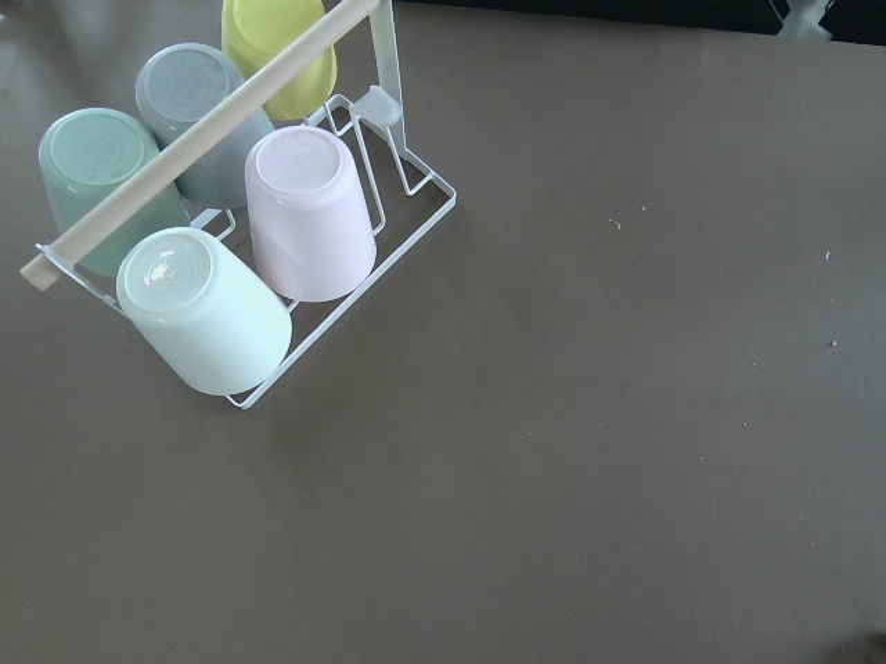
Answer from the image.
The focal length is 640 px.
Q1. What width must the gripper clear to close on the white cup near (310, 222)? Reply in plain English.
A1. The white cup near (310, 222) is approximately 6.3 cm in width.

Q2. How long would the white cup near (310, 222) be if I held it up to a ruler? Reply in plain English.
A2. The estimate for the length of the white cup near (310, 222) is 10.0 cm.

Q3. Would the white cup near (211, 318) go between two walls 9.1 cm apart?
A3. Yes

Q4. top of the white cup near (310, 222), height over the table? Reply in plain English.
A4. The top of the white cup near (310, 222) is 16.1 cm above the table.

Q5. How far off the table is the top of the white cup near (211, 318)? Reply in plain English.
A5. Measured up from the table, the highest point of the white cup near (211, 318) is at 16.2 cm.

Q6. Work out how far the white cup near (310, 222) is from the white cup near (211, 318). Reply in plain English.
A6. The real-world distance between the white cup near (310, 222) and the white cup near (211, 318) is approximately 7.1 cm.

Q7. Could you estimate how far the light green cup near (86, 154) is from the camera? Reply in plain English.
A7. The light green cup near (86, 154) lies at roughly 32.9 cm from the camera.

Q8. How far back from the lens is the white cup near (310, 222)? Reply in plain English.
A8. From the viewpoint of this photo, the white cup near (310, 222) is 33.5 cm away.

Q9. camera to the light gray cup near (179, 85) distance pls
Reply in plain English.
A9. The distance from the camera to the light gray cup near (179, 85) is 34.3 cm.

